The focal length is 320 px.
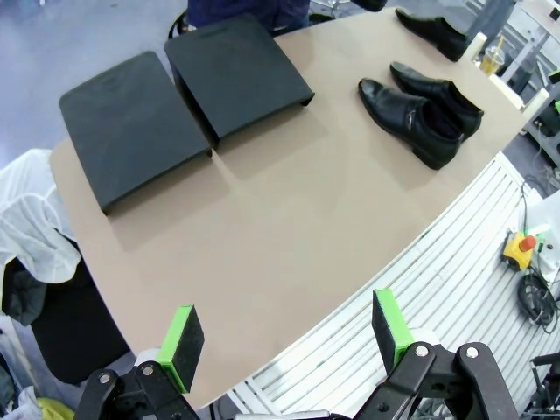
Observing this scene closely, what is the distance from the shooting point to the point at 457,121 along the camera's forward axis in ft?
2.086

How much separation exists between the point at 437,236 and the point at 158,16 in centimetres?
264.1

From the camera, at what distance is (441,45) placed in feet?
2.644

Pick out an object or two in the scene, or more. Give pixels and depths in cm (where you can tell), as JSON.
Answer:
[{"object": "shoes", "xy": [411, 118], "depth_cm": 59.0}, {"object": "straw", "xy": [500, 42]}, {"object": "stand", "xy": [132, 122], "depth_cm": 49.3}]

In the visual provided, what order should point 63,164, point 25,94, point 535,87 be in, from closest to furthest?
1. point 63,164
2. point 25,94
3. point 535,87

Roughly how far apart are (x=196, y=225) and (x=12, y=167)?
0.688 meters

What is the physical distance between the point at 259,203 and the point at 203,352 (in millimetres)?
269

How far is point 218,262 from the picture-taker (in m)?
0.509

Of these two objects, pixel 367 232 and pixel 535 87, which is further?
pixel 535 87

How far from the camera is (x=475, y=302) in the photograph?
0.669 meters

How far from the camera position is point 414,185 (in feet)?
2.003

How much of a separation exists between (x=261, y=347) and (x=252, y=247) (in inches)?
6.52

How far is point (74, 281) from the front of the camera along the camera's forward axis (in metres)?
0.952

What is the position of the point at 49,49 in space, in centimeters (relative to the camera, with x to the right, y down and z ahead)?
(-200.6, -142.6, 192.4)

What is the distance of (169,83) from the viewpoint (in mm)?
521

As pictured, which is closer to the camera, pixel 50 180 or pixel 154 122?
pixel 154 122

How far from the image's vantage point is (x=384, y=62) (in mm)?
757

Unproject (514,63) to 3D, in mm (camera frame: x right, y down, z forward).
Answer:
(1772, -1162, 1764)
